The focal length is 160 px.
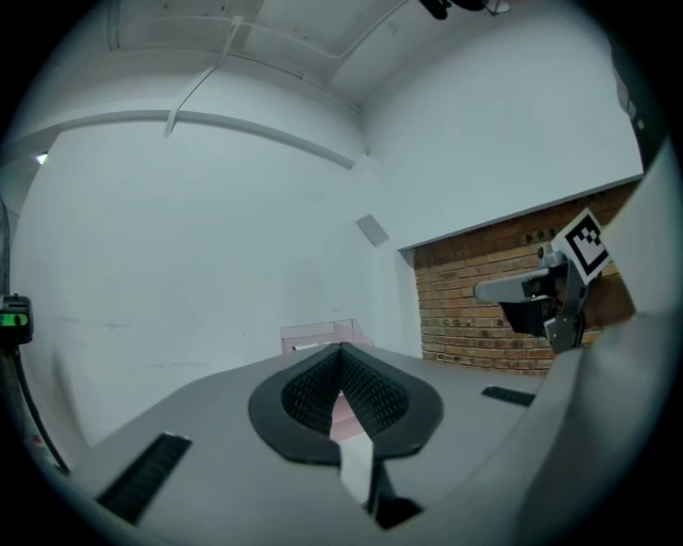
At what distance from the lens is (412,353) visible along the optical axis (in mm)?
923

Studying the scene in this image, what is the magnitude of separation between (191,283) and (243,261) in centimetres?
22.8

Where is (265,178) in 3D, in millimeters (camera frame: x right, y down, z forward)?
(-389, -479, 725)

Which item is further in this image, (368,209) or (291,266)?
(368,209)

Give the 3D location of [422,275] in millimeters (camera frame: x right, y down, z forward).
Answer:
(545, 34, 1003)

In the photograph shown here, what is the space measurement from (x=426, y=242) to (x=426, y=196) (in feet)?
0.886

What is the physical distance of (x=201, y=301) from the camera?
499 millimetres

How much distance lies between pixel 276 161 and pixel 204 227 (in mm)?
543

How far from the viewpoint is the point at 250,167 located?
0.682 m

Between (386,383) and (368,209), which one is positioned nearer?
(386,383)

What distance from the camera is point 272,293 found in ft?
2.211

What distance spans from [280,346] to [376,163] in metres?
1.334

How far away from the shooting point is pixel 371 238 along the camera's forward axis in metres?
1.067

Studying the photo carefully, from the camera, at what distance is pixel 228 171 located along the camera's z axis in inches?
24.25

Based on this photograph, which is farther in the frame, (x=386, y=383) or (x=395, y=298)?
(x=395, y=298)

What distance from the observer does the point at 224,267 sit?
0.573 meters

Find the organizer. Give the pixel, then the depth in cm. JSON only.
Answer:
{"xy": [315, 339], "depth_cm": 61.4}

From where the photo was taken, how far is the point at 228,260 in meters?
0.587
